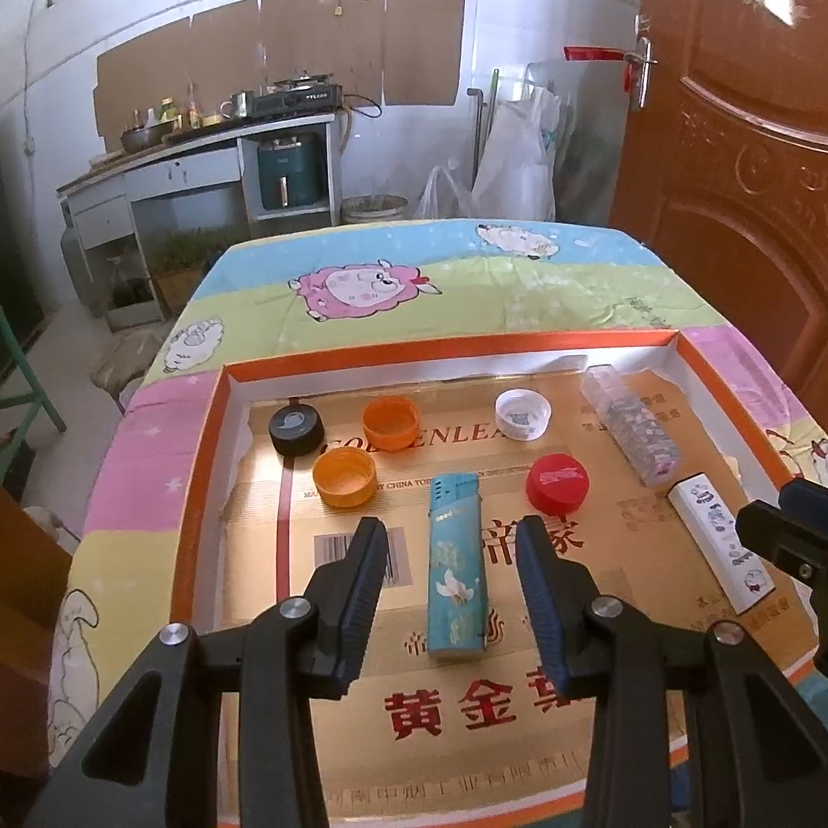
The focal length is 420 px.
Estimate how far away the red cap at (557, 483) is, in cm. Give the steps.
Real span ≈ 3.0 cm
Endpoints: (557, 453), (557, 515)
Apparent span = 515 − 453 = 62 px
Depth = focal length × real span / apparent span = 420 × 3.0 / 62 = 20.3 cm
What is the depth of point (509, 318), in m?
0.316
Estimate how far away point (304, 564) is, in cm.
16.5
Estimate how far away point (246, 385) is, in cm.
22.2
